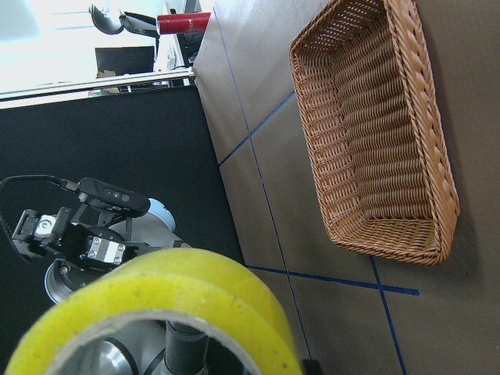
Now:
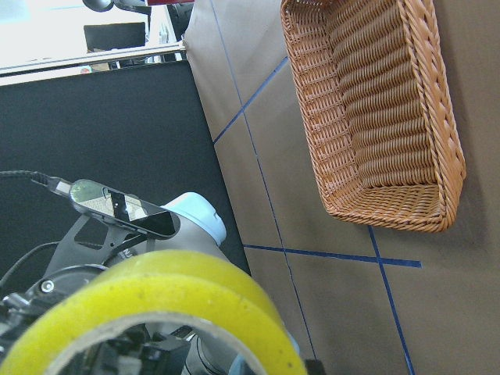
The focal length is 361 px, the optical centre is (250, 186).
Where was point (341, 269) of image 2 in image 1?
[343, 294]
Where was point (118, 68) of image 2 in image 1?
[129, 92]
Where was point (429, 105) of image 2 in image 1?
[425, 151]
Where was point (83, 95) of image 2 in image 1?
[94, 118]
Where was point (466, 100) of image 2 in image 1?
[458, 145]
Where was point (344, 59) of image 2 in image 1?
[348, 100]
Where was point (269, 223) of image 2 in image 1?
[272, 245]
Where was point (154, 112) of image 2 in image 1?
[162, 134]
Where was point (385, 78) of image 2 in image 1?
[385, 120]
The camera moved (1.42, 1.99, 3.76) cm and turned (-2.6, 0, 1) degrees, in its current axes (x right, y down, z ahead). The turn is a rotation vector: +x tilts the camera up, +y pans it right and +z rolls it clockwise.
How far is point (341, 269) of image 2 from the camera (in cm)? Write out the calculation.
Match in image 1: (343, 294)
Lens distortion: small
With the camera's turn undone = (343, 294) rotated by (2.6, 0, -1) degrees = (344, 275)
Disparity in y = 275 - 269 = 6 px, too small to triangulate
Depth by eye ≈ 71.0 cm
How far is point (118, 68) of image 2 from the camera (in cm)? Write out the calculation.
Match in image 1: (129, 92)
Lens distortion: small
With the camera's turn undone = (129, 92) rotated by (2.6, 0, -1) degrees = (126, 76)
Disparity in x = 126 - 118 = 8 px, too small to triangulate
Depth by eye ≈ 130.7 cm
